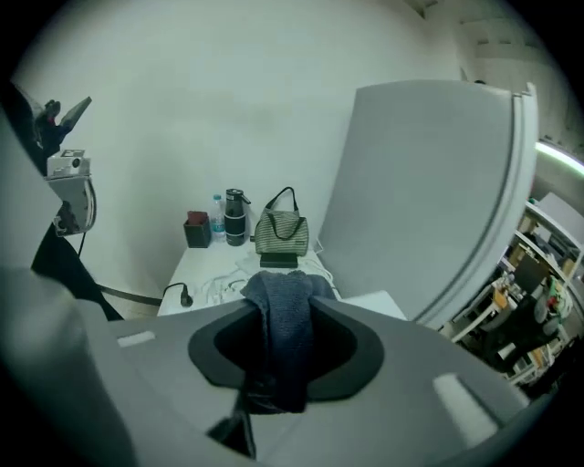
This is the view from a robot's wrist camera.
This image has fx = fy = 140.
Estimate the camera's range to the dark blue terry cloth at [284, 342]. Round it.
About 3 inches.
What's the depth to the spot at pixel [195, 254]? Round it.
Somewhere near 20 inches.
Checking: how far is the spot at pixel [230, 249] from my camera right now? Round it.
It's roughly 23 inches from the lens.
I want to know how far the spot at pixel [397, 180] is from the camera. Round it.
It's roughly 12 inches from the lens.
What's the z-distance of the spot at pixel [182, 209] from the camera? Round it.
Its depth is about 21 inches.
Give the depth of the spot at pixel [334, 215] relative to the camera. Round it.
23 inches.
